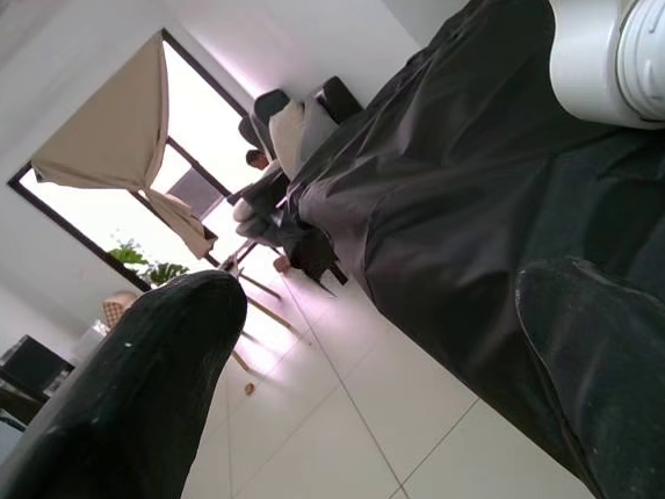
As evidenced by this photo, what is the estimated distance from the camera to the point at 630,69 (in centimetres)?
16.8

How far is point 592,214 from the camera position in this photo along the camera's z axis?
0.587ft

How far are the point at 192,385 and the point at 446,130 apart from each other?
33.6cm

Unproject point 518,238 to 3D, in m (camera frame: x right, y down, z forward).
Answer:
(0.081, -0.005, 0.203)

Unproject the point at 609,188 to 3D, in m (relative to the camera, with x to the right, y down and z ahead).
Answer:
(0.109, -0.024, 0.182)

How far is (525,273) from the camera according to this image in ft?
0.33

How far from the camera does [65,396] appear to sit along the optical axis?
2.38 inches

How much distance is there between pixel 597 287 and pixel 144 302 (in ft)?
0.25

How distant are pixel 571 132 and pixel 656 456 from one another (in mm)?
200

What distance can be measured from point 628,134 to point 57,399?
0.22 m

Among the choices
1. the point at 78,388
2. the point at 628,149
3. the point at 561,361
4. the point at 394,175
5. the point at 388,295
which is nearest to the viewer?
the point at 78,388

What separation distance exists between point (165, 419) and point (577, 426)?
6.6cm

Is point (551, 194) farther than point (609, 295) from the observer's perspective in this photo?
Yes

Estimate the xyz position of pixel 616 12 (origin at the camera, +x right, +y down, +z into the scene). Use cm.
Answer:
(11.1, -9.3, 17.8)

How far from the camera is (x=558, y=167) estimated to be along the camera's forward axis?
0.707ft

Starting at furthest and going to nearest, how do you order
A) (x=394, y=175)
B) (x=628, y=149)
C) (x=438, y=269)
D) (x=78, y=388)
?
(x=394, y=175), (x=438, y=269), (x=628, y=149), (x=78, y=388)

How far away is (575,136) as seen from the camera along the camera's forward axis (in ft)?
0.73

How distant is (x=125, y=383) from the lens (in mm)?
62

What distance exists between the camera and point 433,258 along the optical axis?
0.25m

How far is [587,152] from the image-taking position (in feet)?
0.68

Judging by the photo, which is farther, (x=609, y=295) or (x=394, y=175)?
(x=394, y=175)

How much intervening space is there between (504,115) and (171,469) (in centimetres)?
30.0

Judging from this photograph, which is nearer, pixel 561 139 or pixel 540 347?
pixel 540 347
